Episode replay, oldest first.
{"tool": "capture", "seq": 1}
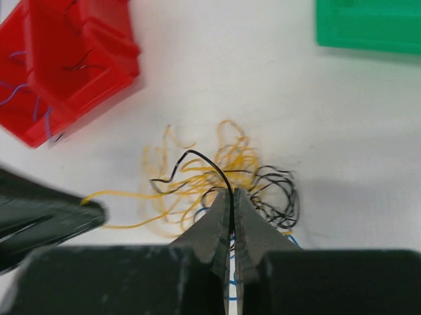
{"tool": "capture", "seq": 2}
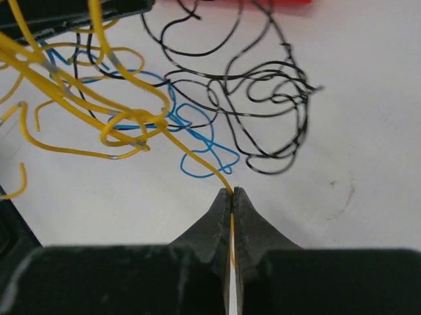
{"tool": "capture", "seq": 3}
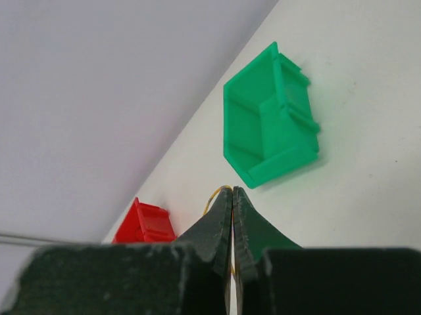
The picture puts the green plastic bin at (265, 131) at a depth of 47.7 centimetres.
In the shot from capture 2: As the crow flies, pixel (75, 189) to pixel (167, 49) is 19.5 centimetres.
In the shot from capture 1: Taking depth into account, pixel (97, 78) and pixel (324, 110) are 26.8 centimetres apart.
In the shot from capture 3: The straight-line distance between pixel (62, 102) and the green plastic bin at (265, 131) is 48.1 centimetres.
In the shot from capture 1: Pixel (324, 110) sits 23.8 centimetres from the camera.
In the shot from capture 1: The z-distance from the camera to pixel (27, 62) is 38.7 centimetres.
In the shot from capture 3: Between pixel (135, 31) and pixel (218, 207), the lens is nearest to pixel (218, 207).
